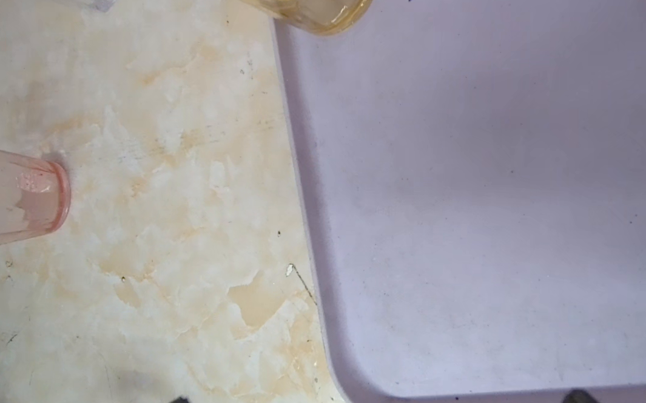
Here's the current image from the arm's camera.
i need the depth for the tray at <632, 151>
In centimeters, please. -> approx. 15.6 centimetres
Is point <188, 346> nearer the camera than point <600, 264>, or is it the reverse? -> point <600, 264>
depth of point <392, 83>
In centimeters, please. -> approx. 21.2 centimetres
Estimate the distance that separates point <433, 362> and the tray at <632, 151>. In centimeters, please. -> approx. 12.9 centimetres
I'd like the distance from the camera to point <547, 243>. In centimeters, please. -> approx. 17.4 centimetres
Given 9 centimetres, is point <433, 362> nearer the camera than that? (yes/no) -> no
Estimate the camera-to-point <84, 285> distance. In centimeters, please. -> approx. 34.2 centimetres
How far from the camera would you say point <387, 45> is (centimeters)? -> approx. 21.3 centimetres
